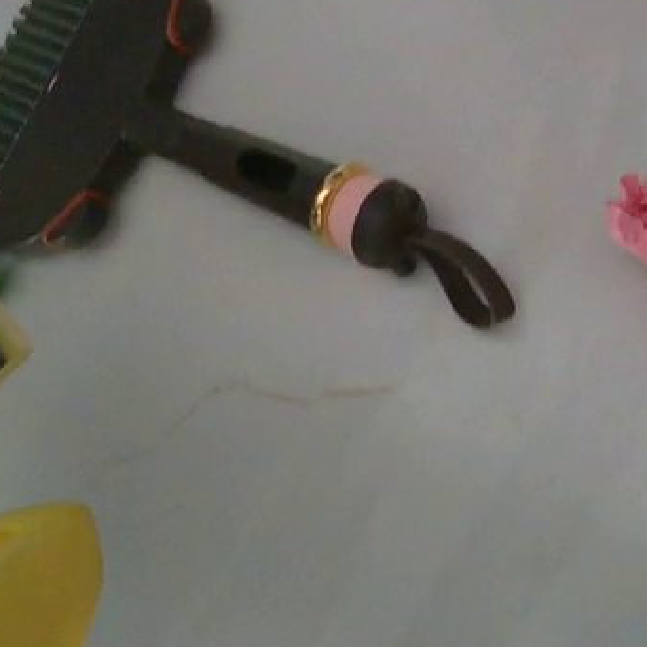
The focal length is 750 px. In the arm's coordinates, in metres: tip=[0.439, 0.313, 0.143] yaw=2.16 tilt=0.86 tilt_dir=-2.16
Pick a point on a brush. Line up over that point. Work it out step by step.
Brush: pixel (76, 95)
Going straight down, the gripper lands at: (589, 531)
Gap right in the image ~ -0.200 m
Gap up in the image ~ 0.172 m
Image right, in the arm's axes = (cos(yaw), sin(yaw)) = (cos(2.16), sin(2.16)) = (-0.556, 0.831)
Image up, in the arm's axes = (-sin(yaw), cos(yaw)) = (-0.831, -0.556)
Move = gap right * image right + gap up * image up = -0.200 * (-0.556, 0.831) + 0.172 * (-0.831, -0.556) = (-0.032, -0.262) m
New position = tip + move = (0.439, 0.313) + (-0.032, -0.262) = (0.407, 0.051) m
Length of the move = sqrt((-0.032)**2 + (-0.262)**2) = 0.264 m
Lined up before moving (within 0.02 m)? 0.264 >= 0.02, so no
